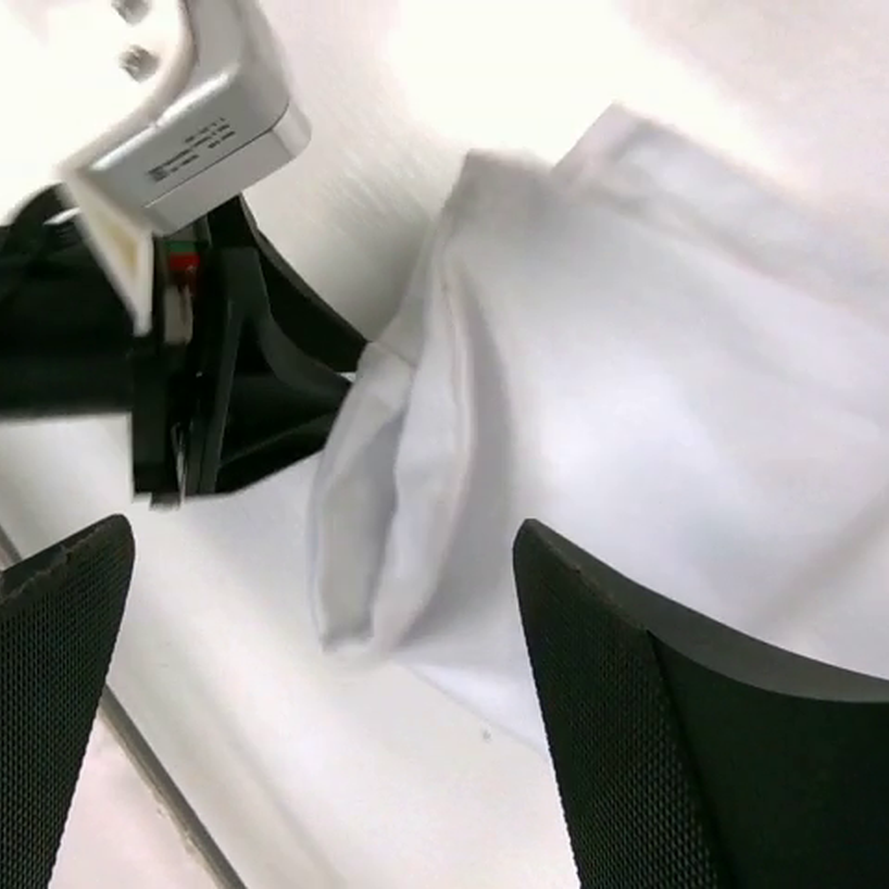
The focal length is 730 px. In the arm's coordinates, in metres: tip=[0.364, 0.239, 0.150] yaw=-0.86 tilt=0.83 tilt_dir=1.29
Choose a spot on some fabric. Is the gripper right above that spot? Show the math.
Fabric: at (636, 356)
Where the gripper would land: (513, 434)
Error right in the image ≈ 0.038 m
Error up in the image ≈ 0.028 m
Image right, in the arm's axes = (cos(yaw), sin(yaw)) = (cos(-0.86), sin(-0.86)) = (0.652, -0.758)
Image up, in the arm's axes = (-sin(yaw), cos(yaw)) = (0.758, 0.652)
Move = error right * image right + error up * image up = 0.038 * (0.652, -0.758) + 0.028 * (0.758, 0.652) = (0.046, -0.011) m
New position = tip + move = (0.364, 0.239) + (0.046, -0.011) = (0.410, 0.228) m
Length of the move = sqrt(0.046^2 + (-0.011)^2) = 0.047 m
Lined up (within 0.02 m)? 0.047 >= 0.02, so no
